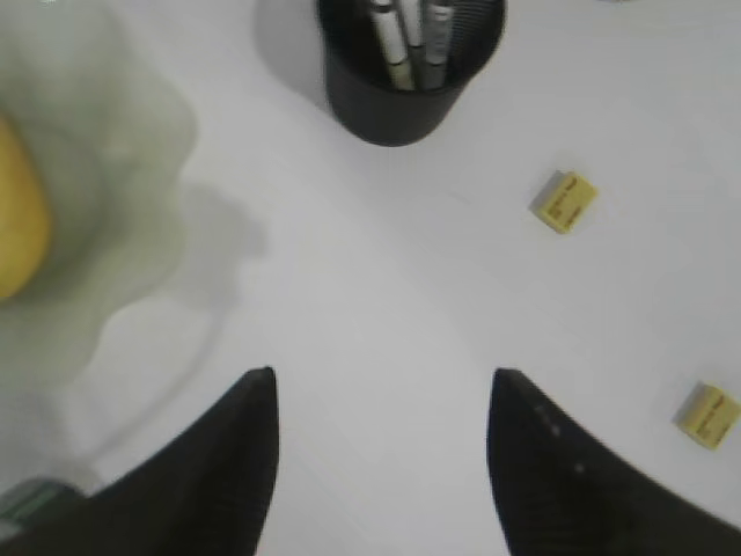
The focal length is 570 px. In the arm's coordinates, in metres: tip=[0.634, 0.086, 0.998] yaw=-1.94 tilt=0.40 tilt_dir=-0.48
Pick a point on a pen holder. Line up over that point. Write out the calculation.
Pen holder: at (412, 80)
Spot straight below the gripper: (360, 328)
Error right in the image ≈ 0.027 m
Error up in the image ≈ 0.136 m
Image right, in the arm's axes = (cos(yaw), sin(yaw)) = (cos(-1.94), sin(-1.94)) = (-0.361, -0.933)
Image up, in the arm's axes = (-sin(yaw), cos(yaw)) = (0.933, -0.361)
Move = error right × image right + error up × image up = 0.027 × (-0.361, -0.933) + 0.136 × (0.933, -0.361) = (0.117, -0.074) m
New position = tip + move = (0.634, 0.086) + (0.117, -0.074) = (0.751, 0.012) m
Distance to move = √(0.117² + (-0.074)²) = 0.138 m
Lined up already (within 0.02 m)? 0.138 ≥ 0.02, so no
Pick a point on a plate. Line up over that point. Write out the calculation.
Plate: at (104, 175)
Spot straight below the gripper: (360, 328)
Error right in the image ≈ -0.147 m
Error up in the image ≈ 0.088 m
Image right, in the arm's axes = (cos(yaw), sin(yaw)) = (cos(-1.94), sin(-1.94)) = (-0.361, -0.933)
Image up, in the arm's axes = (-sin(yaw), cos(yaw)) = (0.933, -0.361)
Move = error right × image right + error up × image up = -0.147 × (-0.361, -0.933) + 0.088 × (0.933, -0.361) = (0.135, 0.105) m
New position = tip + move = (0.634, 0.086) + (0.135, 0.105) = (0.769, 0.191) m
Distance to move = √(0.135² + 0.105²) = 0.171 m
Lined up already (within 0.02 m)? 0.171 ≥ 0.02, so no
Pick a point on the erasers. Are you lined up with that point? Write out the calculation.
Erasers: at (563, 199)
Spot straight below the gripper: (360, 328)
Error right in the image ≈ 0.120 m
Error up in the image ≈ 0.078 m
Image right, in the arm's axes = (cos(yaw), sin(yaw)) = (cos(-1.94), sin(-1.94)) = (-0.361, -0.933)
Image up, in the arm's axes = (-sin(yaw), cos(yaw)) = (0.933, -0.361)
Move = error right × image right + error up × image up = 0.120 × (-0.361, -0.933) + 0.078 × (0.933, -0.361) = (0.029, -0.140) m
New position = tip + move = (0.634, 0.086) + (0.029, -0.140) = (0.663, -0.054) m
Distance to move = √(0.029² + (-0.140)²) = 0.143 m
Lined up (within 0.02 m)? 0.143 ≥ 0.02, so no
